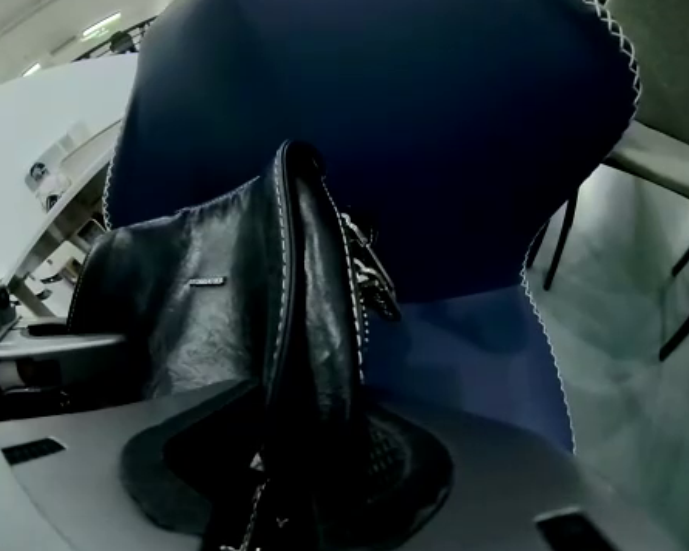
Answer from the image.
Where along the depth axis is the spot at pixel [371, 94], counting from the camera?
Roughly 5.2 in.
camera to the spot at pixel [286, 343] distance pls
Depth: 3.3 in.
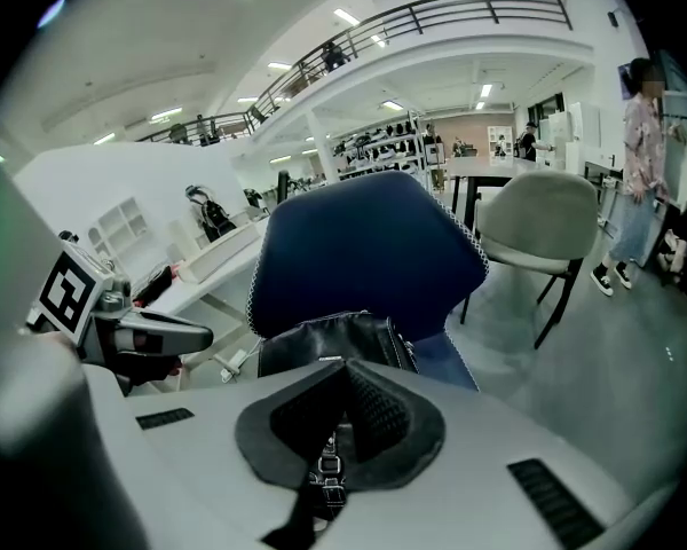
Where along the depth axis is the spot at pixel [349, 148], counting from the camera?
Roughly 125.0 in.
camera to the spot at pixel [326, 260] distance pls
Depth: 11.9 in.
